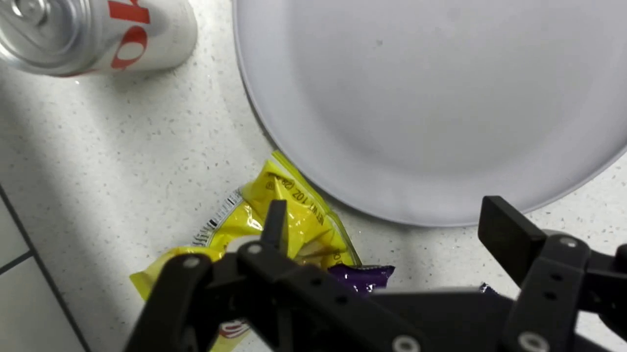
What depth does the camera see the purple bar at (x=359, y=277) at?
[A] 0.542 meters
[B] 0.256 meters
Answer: B
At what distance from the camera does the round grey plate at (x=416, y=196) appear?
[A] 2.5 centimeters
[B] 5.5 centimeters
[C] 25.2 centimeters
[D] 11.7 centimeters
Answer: C
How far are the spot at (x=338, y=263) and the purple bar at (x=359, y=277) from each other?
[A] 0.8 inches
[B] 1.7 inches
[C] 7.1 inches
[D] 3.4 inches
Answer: A
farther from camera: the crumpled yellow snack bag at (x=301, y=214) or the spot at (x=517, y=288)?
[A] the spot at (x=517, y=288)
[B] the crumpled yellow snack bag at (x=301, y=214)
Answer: A
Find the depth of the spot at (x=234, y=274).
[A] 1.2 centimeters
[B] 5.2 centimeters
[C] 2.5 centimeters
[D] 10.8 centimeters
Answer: D
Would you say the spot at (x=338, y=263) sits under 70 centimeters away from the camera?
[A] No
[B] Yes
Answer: B
